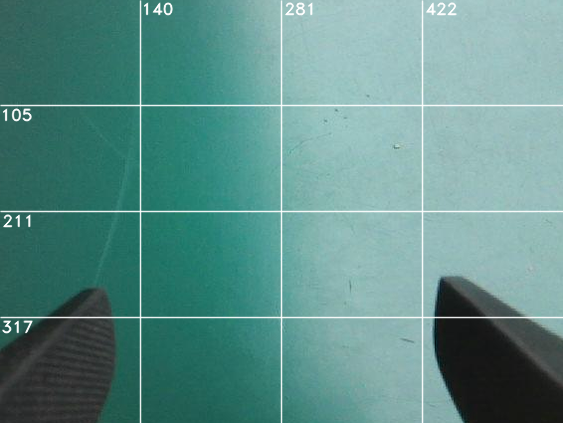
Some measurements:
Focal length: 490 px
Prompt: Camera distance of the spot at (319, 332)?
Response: about 348 millimeters

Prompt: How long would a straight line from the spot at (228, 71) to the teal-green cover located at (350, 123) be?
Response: about 121 millimeters

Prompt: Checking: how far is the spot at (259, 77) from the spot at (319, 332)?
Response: about 228 millimeters

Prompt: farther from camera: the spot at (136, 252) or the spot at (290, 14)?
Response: the spot at (290, 14)

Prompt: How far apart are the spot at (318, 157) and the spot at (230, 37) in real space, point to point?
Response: about 152 millimeters

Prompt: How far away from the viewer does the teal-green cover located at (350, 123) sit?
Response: about 416 millimeters

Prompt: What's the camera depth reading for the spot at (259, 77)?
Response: about 436 millimeters

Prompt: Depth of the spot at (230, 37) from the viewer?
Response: about 455 millimeters

